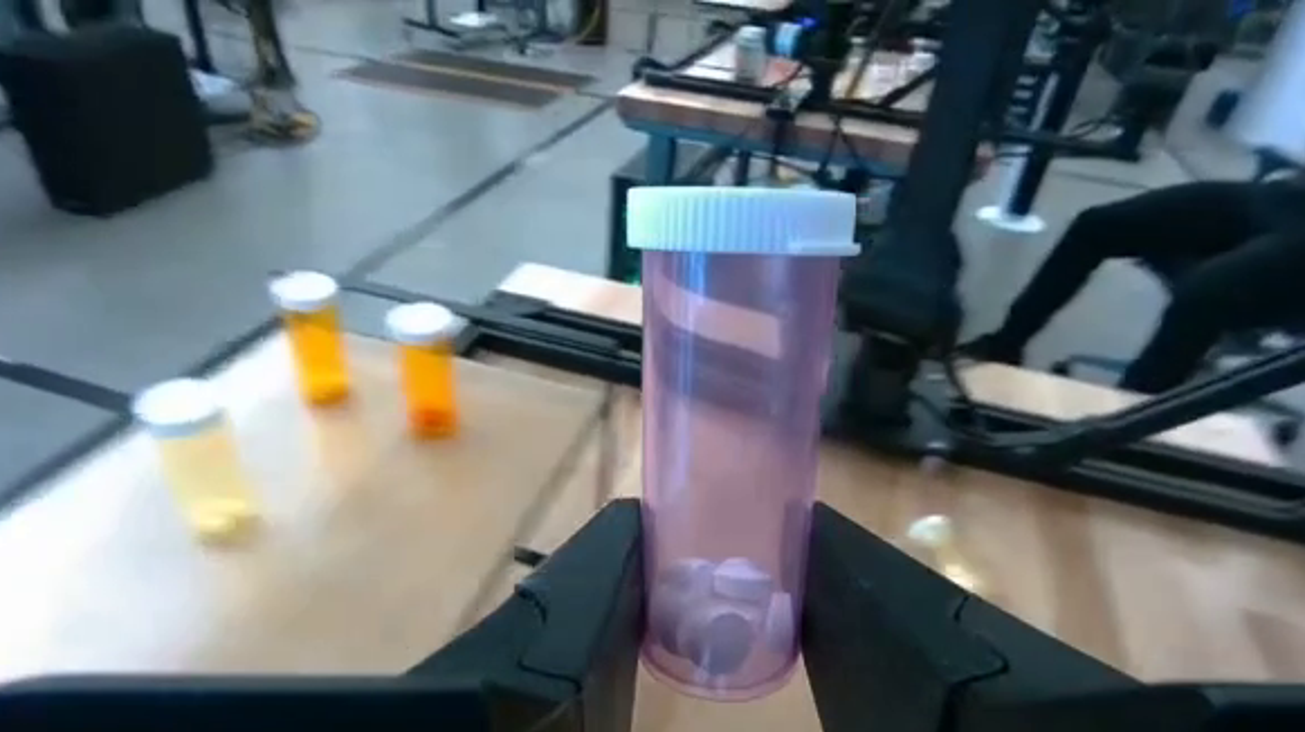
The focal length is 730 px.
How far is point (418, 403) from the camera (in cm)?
34.5
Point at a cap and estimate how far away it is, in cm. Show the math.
Position in the image: (686, 221)
Edges: (627, 216), (853, 224)
Size in pixels = √((853 − 627)² + (224 − 216)²) = 226 px
Physical size ≈ 2.6 cm
Depth = focal length × physical size ÷ size in pixels = 730 × 2.6 ÷ 226 = 8.4 cm
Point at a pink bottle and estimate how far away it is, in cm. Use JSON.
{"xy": [744, 245], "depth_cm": 8.0}
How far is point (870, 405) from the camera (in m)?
0.601
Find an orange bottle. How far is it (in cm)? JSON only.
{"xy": [421, 324], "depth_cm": 32.5}
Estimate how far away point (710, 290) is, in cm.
8.3
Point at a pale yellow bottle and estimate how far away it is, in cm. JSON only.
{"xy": [180, 416], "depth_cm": 26.1}
